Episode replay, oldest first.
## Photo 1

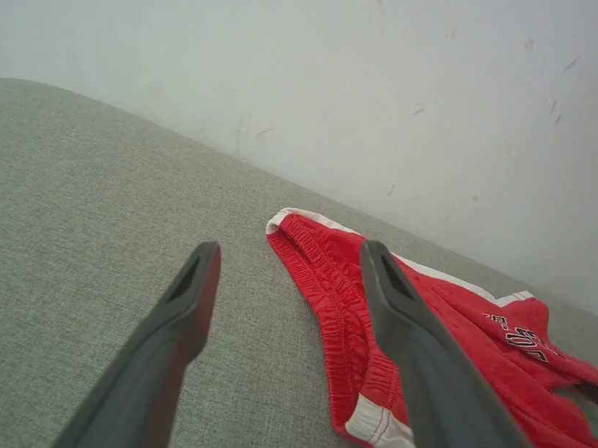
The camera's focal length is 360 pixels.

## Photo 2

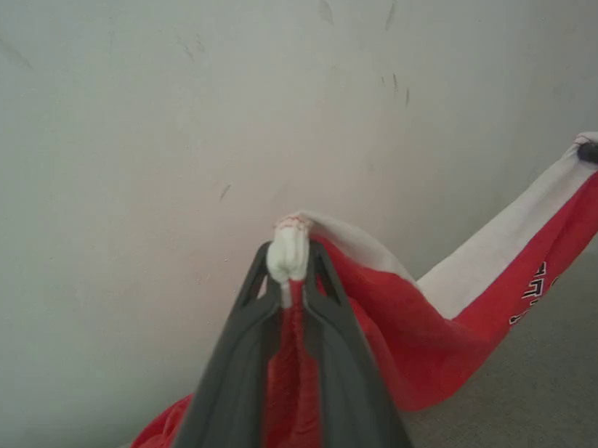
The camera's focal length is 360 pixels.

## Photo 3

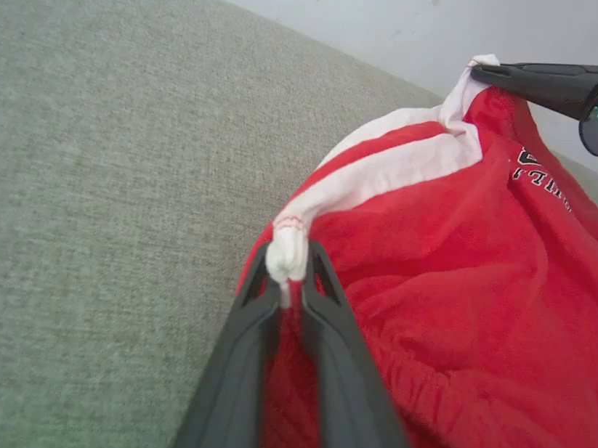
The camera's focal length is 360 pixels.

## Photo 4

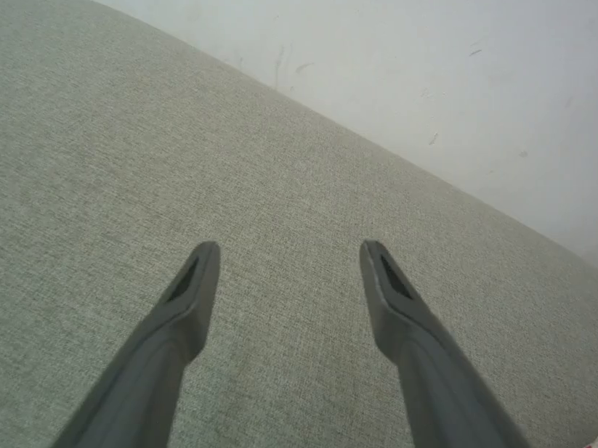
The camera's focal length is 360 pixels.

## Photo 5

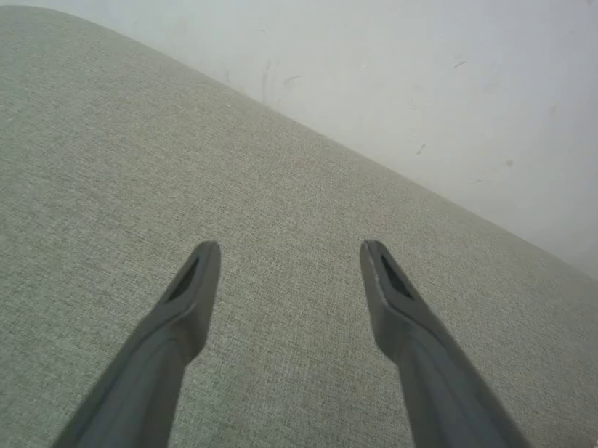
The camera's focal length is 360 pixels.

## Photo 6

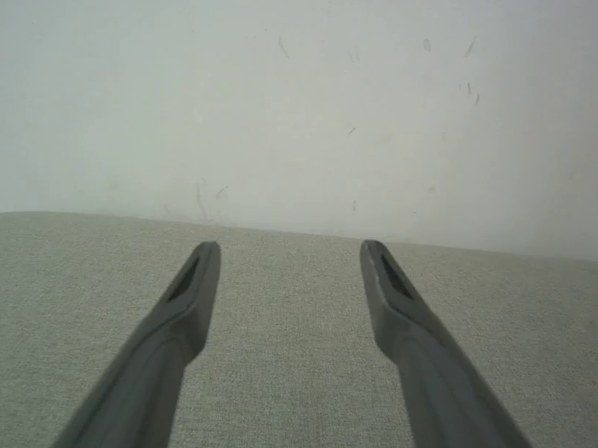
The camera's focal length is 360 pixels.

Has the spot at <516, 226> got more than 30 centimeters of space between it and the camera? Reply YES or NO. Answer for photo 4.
YES
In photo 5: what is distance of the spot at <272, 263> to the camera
22.8 centimeters
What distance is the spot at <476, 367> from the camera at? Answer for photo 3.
12.1 centimeters
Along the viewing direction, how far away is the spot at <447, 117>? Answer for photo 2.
32.4 centimeters
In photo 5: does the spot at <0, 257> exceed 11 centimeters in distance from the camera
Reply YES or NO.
YES
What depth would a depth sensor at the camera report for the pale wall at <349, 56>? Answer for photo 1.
47.1 centimeters
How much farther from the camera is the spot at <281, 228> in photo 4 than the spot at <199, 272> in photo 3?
12.0 centimeters
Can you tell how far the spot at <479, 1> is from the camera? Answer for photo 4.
40.8 centimeters
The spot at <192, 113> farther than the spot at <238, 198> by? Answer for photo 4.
5.2 centimeters
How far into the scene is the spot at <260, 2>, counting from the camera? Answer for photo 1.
44.9 centimeters
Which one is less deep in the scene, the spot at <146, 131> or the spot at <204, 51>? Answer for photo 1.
The spot at <146, 131>
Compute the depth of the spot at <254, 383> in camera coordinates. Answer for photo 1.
20.6 centimeters
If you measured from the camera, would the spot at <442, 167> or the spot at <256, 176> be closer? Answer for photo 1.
The spot at <256, 176>
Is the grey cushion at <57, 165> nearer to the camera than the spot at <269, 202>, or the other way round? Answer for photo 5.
The grey cushion at <57, 165>
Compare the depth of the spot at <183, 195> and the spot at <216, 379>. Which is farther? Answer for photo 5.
The spot at <183, 195>
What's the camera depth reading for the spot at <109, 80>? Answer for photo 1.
53.6 centimeters
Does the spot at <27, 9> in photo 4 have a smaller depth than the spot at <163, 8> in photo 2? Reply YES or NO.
NO
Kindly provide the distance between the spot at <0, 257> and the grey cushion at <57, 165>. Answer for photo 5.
7.1 centimeters
